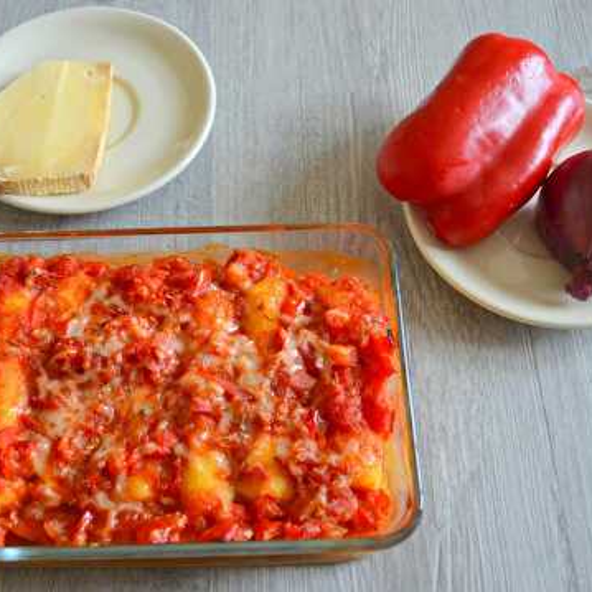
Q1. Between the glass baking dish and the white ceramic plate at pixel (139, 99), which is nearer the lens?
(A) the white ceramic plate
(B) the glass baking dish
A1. B

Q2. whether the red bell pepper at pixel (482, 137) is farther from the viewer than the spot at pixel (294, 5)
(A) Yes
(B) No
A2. B

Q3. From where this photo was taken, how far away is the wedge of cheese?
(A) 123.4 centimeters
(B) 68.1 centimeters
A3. B

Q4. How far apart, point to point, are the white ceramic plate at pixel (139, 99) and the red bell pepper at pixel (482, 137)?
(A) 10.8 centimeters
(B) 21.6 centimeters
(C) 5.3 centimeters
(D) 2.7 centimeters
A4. B

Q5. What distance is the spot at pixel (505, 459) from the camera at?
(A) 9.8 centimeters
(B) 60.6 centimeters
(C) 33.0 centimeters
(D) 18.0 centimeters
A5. B

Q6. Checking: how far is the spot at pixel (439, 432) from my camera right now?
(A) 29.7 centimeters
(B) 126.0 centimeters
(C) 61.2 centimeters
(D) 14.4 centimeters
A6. C

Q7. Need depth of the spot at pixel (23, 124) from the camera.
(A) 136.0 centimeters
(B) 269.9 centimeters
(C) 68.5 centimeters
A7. C

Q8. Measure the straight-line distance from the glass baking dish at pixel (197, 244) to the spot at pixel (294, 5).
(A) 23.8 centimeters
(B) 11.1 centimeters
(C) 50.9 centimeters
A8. A

